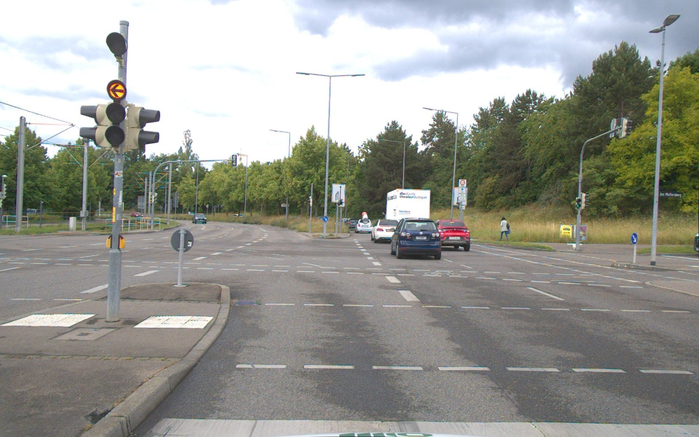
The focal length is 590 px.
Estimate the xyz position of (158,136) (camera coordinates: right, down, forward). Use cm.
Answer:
(-263, -100, 785)

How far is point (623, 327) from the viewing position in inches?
336

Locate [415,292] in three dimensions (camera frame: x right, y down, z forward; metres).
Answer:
(1.24, 1.51, 12.02)

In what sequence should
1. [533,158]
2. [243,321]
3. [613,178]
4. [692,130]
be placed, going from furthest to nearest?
[533,158]
[613,178]
[692,130]
[243,321]

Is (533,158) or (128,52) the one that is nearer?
(128,52)

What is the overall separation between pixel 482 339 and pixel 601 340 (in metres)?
1.58

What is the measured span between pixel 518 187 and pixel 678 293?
60.5 metres

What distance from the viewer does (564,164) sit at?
66628 mm

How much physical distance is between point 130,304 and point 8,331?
7.99 ft

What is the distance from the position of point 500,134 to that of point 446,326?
7226 cm

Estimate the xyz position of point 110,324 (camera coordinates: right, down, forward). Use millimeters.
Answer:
(-3270, 1395, 7851)

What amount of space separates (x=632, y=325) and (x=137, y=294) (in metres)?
8.09

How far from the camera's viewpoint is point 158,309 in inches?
357

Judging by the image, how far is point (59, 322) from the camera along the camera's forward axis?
25.7 feet

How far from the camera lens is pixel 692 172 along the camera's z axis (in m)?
46.2

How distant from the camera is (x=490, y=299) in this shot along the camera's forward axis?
11.1 metres

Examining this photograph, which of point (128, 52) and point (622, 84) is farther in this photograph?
point (622, 84)

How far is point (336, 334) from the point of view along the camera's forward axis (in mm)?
7651

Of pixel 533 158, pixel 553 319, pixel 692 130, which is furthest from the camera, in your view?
pixel 533 158

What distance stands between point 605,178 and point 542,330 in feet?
148

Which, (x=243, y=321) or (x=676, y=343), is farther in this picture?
(x=243, y=321)

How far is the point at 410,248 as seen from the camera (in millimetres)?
22172

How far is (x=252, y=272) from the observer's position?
15589mm
